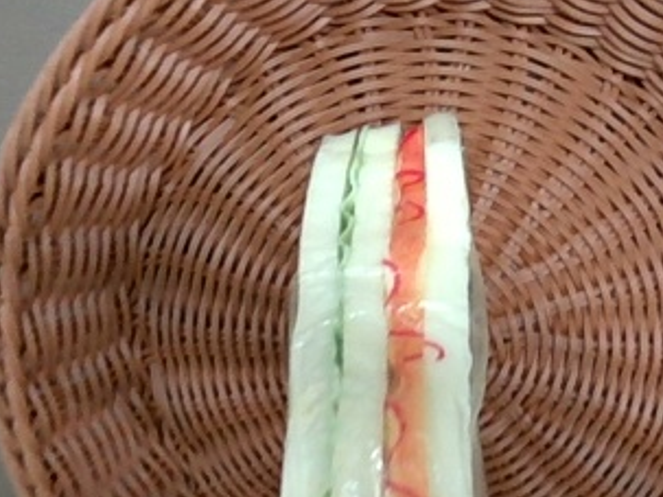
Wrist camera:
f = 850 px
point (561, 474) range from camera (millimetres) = 301
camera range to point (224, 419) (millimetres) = 318
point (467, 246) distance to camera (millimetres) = 235
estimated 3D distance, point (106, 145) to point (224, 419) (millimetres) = 107
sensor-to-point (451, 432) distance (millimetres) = 211
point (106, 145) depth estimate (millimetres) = 287
